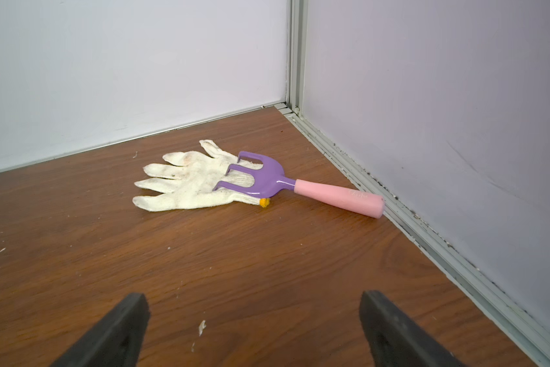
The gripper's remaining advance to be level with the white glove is nine inches.
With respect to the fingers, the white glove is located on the left.
